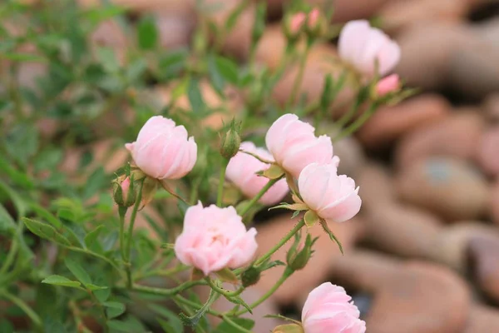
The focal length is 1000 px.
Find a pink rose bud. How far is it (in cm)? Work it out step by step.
Position in the image: (214, 239)
Edge pixels: (180, 235), (257, 246)
Apparent span = √((257 − 180)² + (246 − 235)²) = 78 px
Physical span ≈ 3.2 cm
Depth = focal length × physical span ÷ apparent span = 1000 × 3.2 ÷ 78 = 41.0 cm
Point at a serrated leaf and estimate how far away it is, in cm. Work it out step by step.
Position in the image: (45, 231)
Edge pixels: (22, 220), (70, 244)
Apparent span = √((70 − 22)² + (244 − 220)²) = 54 px
Physical span ≈ 2.5 cm
Depth = focal length × physical span ÷ apparent span = 1000 × 2.5 ÷ 54 = 46.3 cm
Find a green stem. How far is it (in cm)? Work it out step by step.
Position in the image: (131, 235)
Edge pixels: (128, 288), (142, 181)
Apparent span = √((142 − 128)² + (288 − 181)²) = 108 px
Physical span ≈ 5.1 cm
Depth = focal length × physical span ÷ apparent span = 1000 × 5.1 ÷ 108 = 47.2 cm
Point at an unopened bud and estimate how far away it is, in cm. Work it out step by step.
Position in the image: (231, 141)
Edge pixels: (227, 159), (234, 121)
Apparent span = √((234 − 227)² + (159 − 121)²) = 39 px
Physical span ≈ 1.8 cm
Depth = focal length × physical span ÷ apparent span = 1000 × 1.8 ÷ 39 = 46.2 cm
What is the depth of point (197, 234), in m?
0.42
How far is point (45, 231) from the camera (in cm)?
47.4
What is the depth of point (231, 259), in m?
0.42
